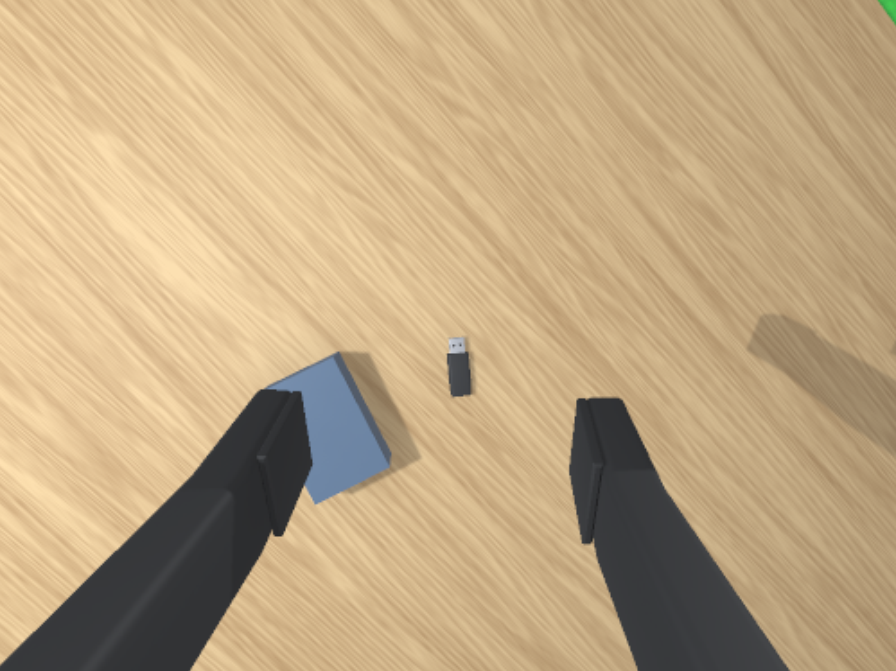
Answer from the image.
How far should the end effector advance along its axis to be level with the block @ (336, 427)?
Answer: 21.2 cm
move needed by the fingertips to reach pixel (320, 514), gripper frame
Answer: left 11.9 cm / down 25.0 cm / forward 21.1 cm
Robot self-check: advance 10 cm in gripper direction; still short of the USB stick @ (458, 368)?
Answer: yep
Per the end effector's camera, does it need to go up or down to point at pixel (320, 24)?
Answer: up
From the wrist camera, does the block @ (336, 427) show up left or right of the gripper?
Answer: left
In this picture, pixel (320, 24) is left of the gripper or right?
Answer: left
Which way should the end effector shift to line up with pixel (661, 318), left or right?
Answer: right
